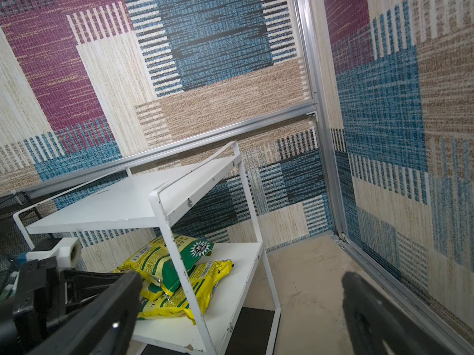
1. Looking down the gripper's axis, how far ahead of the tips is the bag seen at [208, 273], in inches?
6.3 in
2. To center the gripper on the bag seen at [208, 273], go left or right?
left
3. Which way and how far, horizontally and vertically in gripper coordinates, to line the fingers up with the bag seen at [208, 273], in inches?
left 2.1 in / down 7.8 in
